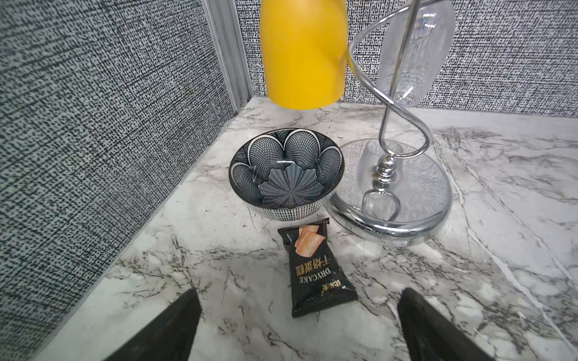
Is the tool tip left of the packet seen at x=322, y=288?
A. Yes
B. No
A. Yes
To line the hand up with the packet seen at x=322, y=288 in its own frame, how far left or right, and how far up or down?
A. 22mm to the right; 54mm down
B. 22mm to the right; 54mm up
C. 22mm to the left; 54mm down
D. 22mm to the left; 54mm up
A. 22mm to the right; 54mm down
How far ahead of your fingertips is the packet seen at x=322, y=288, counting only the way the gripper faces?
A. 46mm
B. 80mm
A. 46mm
